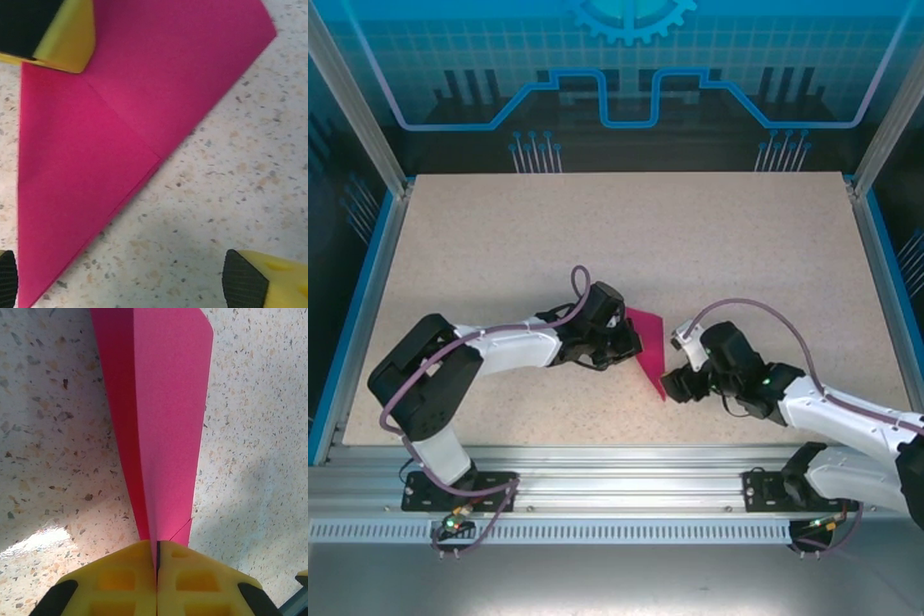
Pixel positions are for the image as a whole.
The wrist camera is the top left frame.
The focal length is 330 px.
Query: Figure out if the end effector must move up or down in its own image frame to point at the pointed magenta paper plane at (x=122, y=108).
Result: up
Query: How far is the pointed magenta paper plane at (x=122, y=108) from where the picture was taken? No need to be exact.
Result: 0.17 metres
